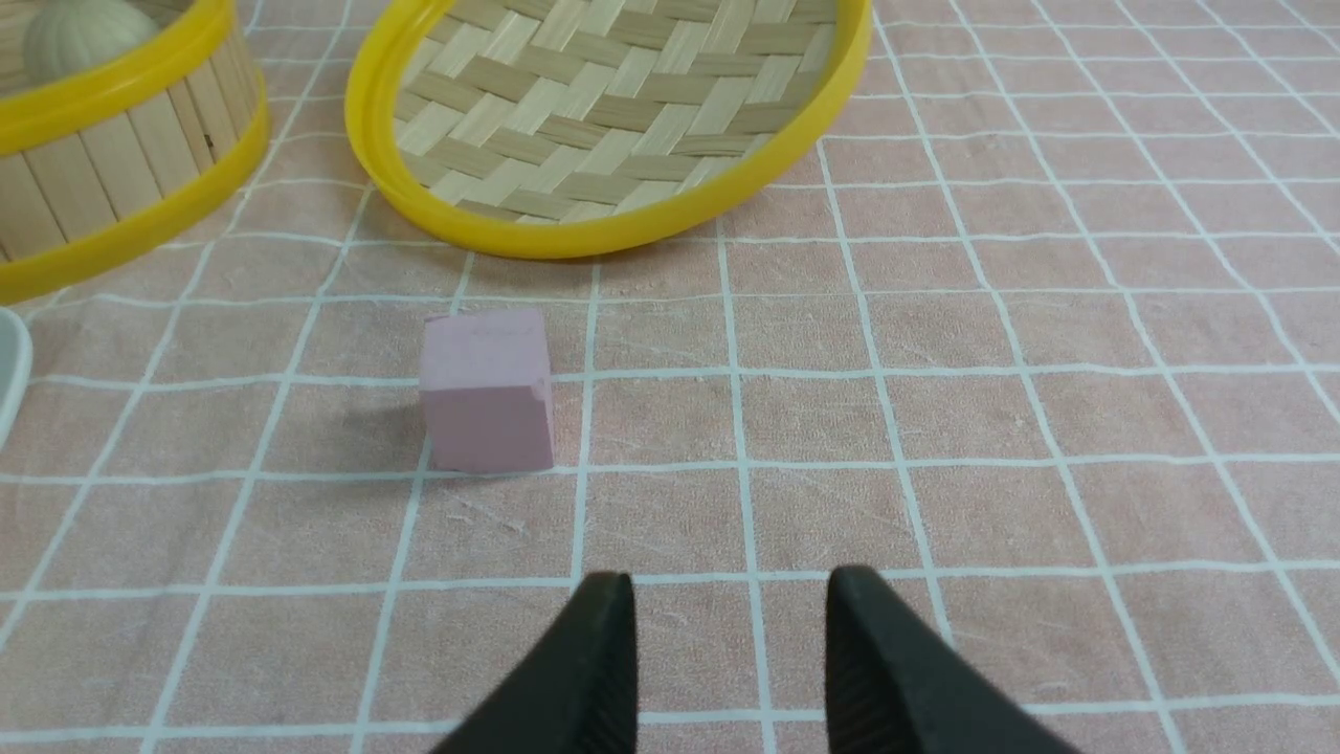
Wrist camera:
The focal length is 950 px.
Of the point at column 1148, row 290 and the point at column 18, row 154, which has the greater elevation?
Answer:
the point at column 18, row 154
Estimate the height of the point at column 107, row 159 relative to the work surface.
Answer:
3.9 centimetres
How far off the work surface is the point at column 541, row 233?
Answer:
1.6 centimetres
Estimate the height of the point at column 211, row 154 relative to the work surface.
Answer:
2.0 centimetres
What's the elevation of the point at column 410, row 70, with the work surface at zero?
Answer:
1.8 centimetres
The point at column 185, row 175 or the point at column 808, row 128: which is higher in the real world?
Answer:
the point at column 808, row 128
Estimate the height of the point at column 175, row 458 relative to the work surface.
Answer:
0.0 centimetres
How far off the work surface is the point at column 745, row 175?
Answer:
3.7 centimetres
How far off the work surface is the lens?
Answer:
21.6 centimetres
